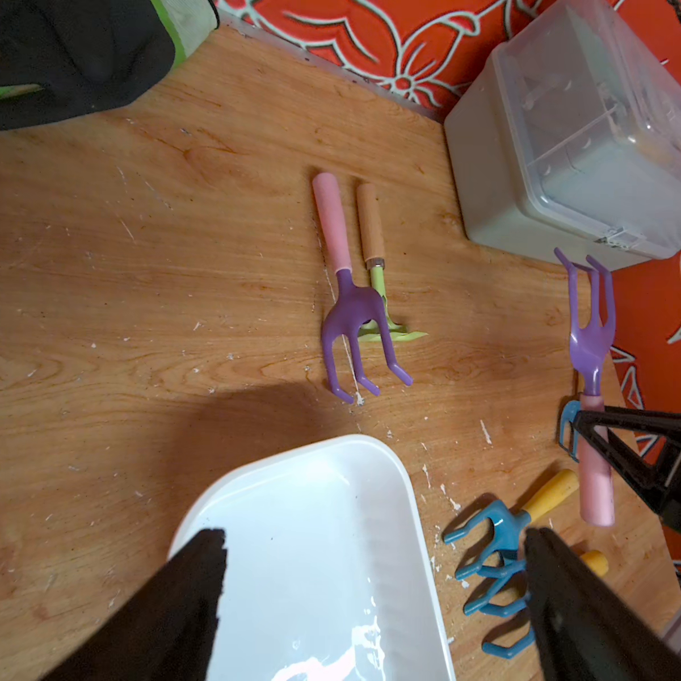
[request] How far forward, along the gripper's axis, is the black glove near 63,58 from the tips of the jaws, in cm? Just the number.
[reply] 25.8
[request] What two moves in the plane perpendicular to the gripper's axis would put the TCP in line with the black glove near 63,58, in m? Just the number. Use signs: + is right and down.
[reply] -0.216, -0.126
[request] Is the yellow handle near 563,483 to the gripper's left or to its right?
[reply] right
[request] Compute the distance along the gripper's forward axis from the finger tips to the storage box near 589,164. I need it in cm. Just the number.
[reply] 36.3
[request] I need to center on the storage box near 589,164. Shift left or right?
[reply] right
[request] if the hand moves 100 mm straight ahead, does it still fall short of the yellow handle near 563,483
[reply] yep
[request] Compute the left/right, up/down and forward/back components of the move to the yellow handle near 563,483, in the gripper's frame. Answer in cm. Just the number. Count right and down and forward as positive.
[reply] 23.2, 27.5, 26.9
